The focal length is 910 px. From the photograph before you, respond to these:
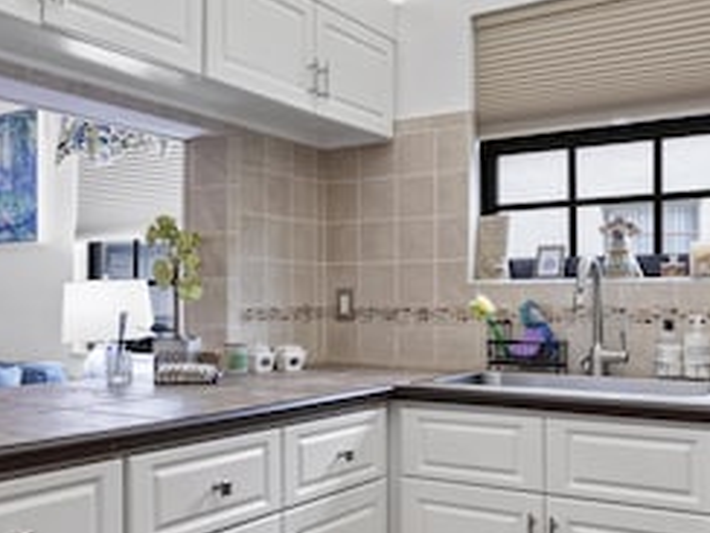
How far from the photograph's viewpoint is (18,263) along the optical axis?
15.2 feet

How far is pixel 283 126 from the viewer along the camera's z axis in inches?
120

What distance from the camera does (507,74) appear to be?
3180mm

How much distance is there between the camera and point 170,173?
414 centimetres

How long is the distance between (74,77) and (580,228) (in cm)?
177

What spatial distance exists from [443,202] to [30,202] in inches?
91.9

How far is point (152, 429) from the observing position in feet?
5.62

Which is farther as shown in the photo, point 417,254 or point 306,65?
point 417,254

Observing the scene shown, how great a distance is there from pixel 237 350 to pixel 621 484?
127 cm

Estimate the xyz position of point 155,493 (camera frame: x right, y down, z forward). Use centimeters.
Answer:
(-39, 44, 175)

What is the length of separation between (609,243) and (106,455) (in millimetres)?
1963

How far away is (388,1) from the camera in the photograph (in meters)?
3.28

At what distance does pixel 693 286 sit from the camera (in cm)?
285

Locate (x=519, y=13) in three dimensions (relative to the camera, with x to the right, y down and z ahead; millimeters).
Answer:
(558, -874, 3152)

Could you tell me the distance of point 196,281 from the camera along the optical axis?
9.85 ft

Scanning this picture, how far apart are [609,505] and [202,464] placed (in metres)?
1.02

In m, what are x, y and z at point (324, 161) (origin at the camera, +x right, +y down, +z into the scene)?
(-0.12, -0.40, 3.48)

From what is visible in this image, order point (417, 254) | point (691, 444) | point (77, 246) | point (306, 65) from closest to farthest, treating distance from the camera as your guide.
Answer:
point (691, 444), point (306, 65), point (417, 254), point (77, 246)

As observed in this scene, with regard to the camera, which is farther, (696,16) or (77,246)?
(77,246)

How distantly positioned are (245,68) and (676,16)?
4.58 ft

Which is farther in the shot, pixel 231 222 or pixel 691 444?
pixel 231 222

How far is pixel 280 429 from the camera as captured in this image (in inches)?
83.0

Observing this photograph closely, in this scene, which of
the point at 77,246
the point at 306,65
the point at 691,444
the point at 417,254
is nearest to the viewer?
the point at 691,444
